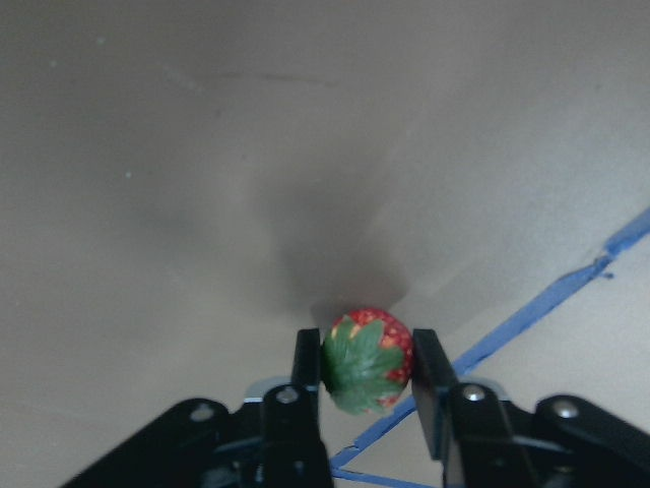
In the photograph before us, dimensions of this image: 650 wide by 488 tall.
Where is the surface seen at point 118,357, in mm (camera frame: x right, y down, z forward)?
(-77, 41, 169)

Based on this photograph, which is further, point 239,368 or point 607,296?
point 239,368

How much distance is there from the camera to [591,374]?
187 mm

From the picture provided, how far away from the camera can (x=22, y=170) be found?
0.379ft

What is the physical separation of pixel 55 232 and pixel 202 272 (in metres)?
0.041

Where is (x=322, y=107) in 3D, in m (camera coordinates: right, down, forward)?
(-0.002, -0.030, 0.107)

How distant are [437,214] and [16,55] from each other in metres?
0.103

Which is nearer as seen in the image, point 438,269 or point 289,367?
point 438,269

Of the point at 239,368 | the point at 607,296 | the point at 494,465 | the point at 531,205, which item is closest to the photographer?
the point at 494,465

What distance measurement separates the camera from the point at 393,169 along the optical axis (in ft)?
0.389

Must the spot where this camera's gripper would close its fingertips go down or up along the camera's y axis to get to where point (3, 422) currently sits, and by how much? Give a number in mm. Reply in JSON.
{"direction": "down", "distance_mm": 37}

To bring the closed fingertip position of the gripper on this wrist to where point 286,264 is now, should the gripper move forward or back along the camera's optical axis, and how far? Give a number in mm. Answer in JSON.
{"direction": "back", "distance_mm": 19}

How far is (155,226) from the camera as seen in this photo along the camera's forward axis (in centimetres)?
12.9

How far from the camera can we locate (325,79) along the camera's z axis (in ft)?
0.336

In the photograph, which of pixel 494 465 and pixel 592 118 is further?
pixel 592 118

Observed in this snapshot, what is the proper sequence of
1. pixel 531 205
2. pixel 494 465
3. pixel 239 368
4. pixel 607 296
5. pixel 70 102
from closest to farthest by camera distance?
pixel 494 465, pixel 70 102, pixel 531 205, pixel 607 296, pixel 239 368

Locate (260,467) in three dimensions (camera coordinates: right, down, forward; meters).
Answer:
(-0.013, 0.039, 0.082)

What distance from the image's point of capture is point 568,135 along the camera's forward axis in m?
0.114

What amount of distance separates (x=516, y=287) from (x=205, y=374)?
11.5 centimetres

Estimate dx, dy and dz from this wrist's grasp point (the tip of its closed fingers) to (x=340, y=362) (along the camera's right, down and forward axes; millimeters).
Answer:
(-9, -4, -20)

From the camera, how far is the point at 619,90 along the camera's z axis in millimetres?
106

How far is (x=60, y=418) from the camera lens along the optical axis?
0.197m

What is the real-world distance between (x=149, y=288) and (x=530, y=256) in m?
0.115

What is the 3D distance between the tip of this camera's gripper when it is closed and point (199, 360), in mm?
61

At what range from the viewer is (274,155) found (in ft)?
0.377

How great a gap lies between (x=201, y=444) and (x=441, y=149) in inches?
3.37

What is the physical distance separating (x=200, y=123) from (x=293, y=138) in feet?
0.070
